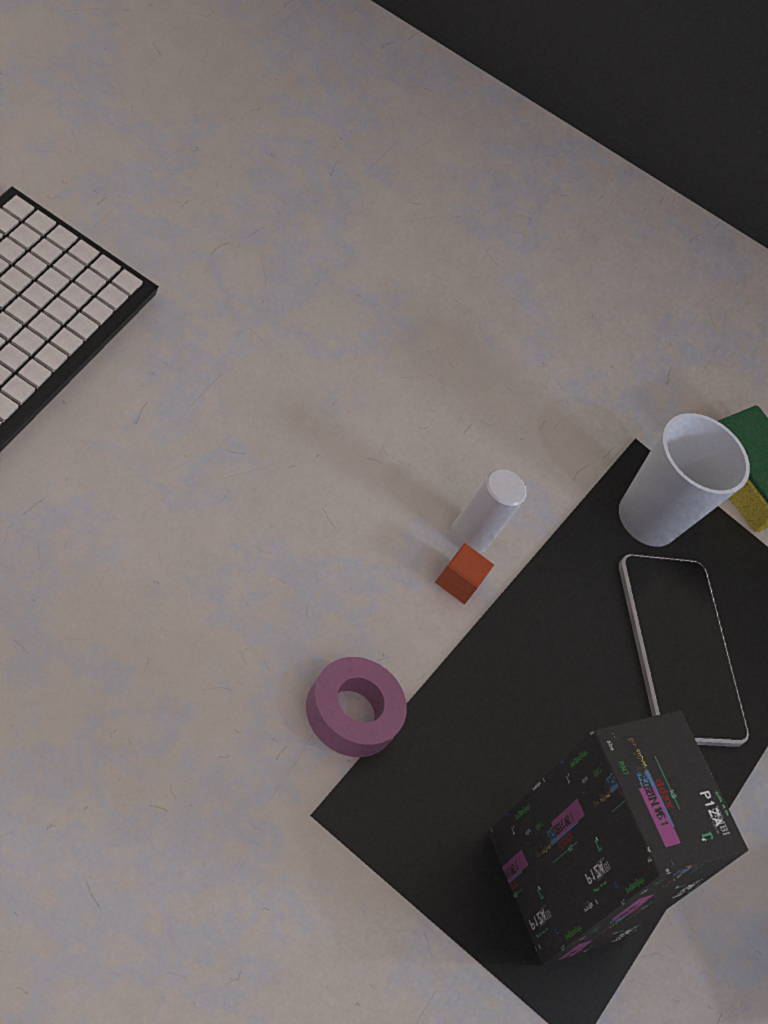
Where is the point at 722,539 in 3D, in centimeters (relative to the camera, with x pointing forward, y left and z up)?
(125.6, -26.2, -2.1)

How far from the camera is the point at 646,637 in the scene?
1.164 metres

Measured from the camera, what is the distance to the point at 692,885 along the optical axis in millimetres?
948

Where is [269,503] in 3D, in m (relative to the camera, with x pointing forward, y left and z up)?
(1.122, 0.079, 0.006)

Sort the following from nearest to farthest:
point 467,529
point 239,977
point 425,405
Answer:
1. point 239,977
2. point 467,529
3. point 425,405

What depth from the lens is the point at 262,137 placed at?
132.2 centimetres

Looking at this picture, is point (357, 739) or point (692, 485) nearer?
point (357, 739)

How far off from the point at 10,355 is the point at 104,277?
0.106 m

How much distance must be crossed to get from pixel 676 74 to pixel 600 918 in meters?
0.777

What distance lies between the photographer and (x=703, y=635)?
1.184m

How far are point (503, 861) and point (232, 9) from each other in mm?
779

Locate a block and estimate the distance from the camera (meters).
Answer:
(464,573), 1.116 meters

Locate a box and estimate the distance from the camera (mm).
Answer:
[615,836], 916 mm

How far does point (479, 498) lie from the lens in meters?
1.124

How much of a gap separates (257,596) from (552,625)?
0.217 m

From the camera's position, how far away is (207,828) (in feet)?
3.194

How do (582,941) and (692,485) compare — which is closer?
(582,941)

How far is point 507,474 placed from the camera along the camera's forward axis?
3.690 feet

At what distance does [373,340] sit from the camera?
1.242m
